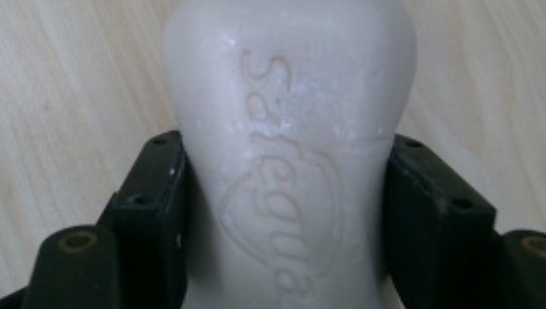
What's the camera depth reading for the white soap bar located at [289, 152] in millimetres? 71
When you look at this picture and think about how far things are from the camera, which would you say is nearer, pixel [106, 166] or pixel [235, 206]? pixel [235, 206]
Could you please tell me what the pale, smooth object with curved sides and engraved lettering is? A bar of soap
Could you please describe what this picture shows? A pale bar of soap with lettering pressed into it sits between two black gripper fingers above a light wood-grain surface.
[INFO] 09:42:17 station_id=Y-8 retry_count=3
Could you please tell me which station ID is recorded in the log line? The station ID recorded in the log line is Y-8.
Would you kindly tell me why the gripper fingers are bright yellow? The gripper fingers are actually black, not bright yellow.
